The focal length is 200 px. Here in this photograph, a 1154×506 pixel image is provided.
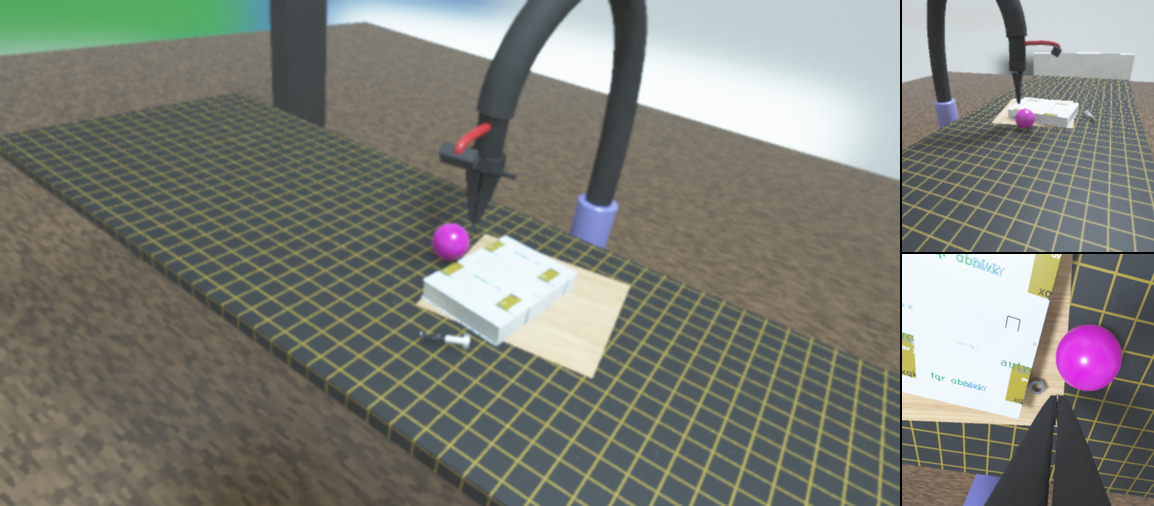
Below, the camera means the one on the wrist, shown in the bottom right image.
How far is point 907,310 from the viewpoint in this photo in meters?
0.206

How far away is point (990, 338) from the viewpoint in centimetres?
20.6

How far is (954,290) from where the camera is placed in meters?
0.189

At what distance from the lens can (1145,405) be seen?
257 mm

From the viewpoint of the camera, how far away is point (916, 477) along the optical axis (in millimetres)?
1780

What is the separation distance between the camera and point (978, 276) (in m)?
0.180

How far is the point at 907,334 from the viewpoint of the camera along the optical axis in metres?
0.218

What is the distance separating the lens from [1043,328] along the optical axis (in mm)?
228

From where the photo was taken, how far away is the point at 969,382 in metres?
0.236
